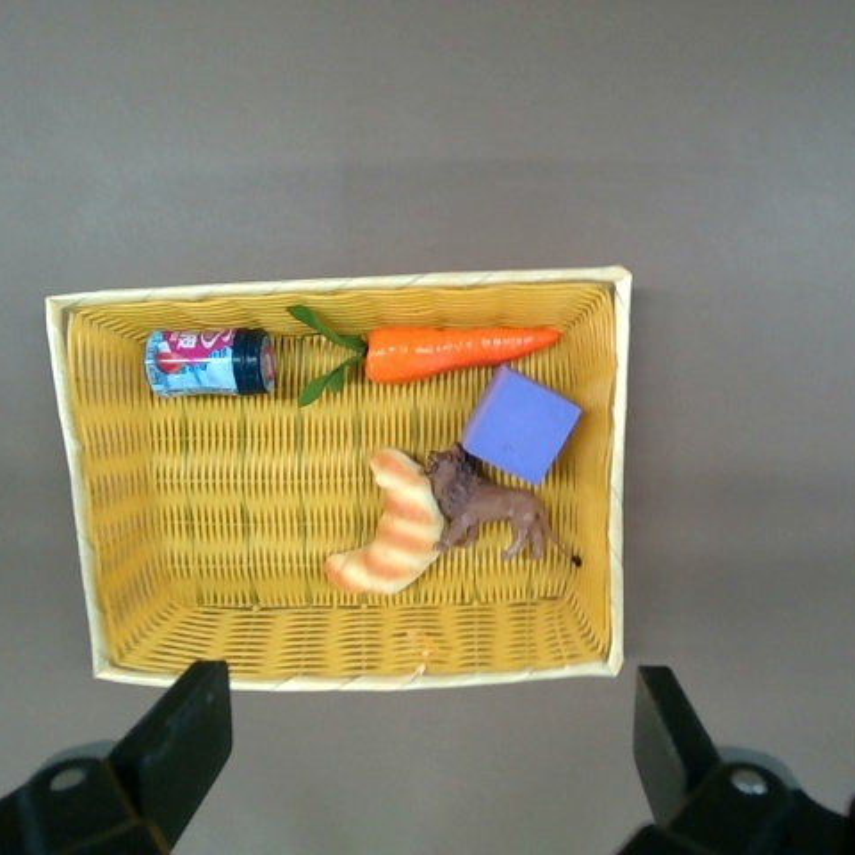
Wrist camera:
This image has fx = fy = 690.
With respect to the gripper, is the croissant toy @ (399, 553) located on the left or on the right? Confirmed: left.
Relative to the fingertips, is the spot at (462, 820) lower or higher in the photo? The spot at (462, 820) is lower in the photo.
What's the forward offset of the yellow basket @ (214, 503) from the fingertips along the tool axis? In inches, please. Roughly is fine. About 15 in, forward only.
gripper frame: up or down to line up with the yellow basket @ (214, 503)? In the gripper's frame, the vertical direction toward the yellow basket @ (214, 503) is down.
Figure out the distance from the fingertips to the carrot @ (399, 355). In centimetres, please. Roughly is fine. I estimate 35 cm.
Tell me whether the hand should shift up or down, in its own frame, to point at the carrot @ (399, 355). In the end effector's frame, pointing straight at the carrot @ (399, 355) requires the gripper to move up.
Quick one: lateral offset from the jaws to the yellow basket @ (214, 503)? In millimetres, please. Roughly 198 mm to the left for the yellow basket @ (214, 503).
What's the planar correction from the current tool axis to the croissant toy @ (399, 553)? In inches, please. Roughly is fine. The alignment correction needed for the croissant toy @ (399, 553) in the tool frame is 2 in to the left and 3 in down.
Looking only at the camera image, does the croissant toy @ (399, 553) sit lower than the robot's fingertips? No.
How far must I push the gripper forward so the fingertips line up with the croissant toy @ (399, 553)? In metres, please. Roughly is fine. Roughly 0.34 m.
